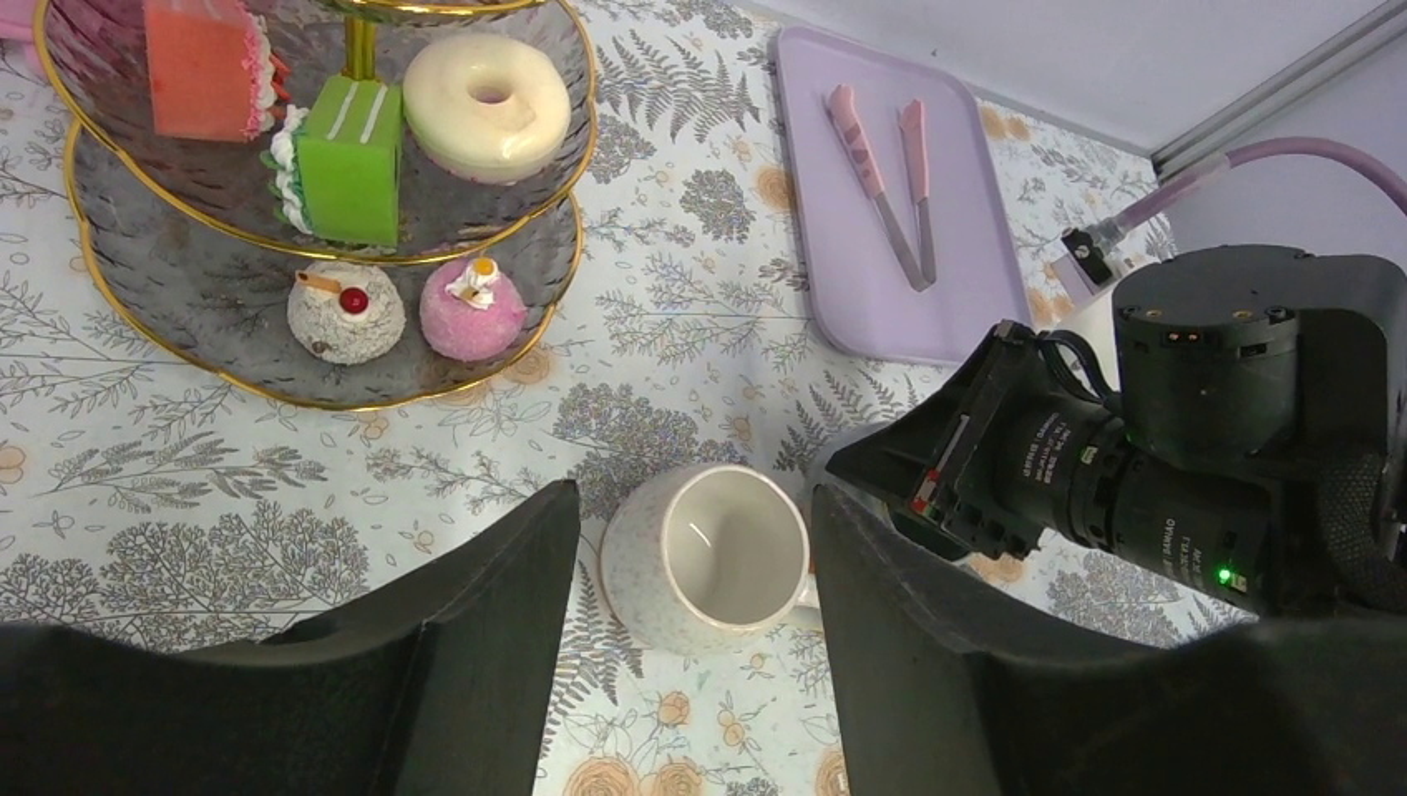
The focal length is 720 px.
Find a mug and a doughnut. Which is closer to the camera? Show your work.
Mug: at (705, 548), depth ≈ 42.3 cm
Doughnut: at (485, 90), depth ≈ 29.6 cm
Depths: 29.6 < 42.3
Answer: doughnut
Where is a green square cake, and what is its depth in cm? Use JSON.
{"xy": [349, 136], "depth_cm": 25.0}
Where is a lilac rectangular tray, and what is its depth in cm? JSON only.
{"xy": [886, 322], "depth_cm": 54.7}
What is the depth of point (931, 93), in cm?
67.0
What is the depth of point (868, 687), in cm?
10.1
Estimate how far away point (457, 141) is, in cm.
28.6
